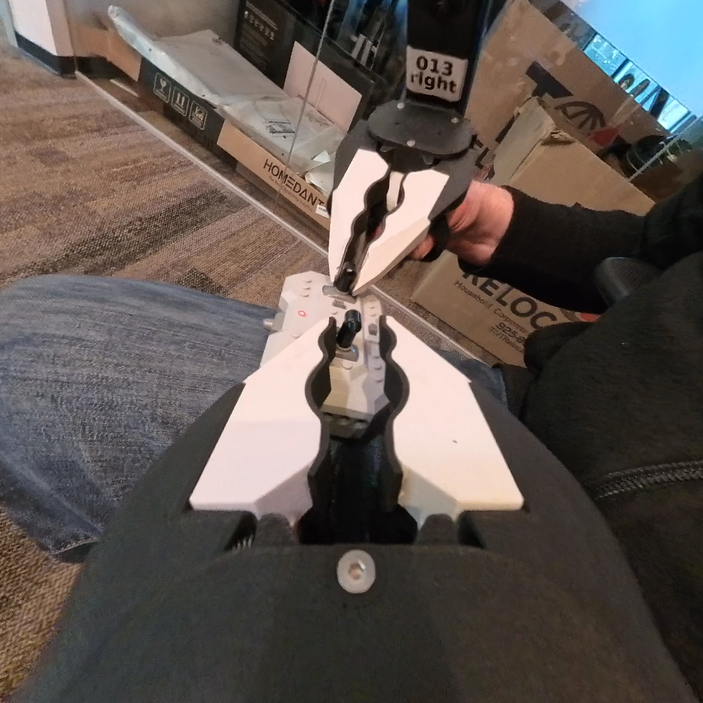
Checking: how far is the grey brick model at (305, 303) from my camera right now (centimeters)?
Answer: 17.1cm.
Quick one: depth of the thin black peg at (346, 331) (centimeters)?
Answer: 14.0cm.
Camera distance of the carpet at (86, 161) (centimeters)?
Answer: 108.8cm.
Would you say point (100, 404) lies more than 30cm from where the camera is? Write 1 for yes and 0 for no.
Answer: 0
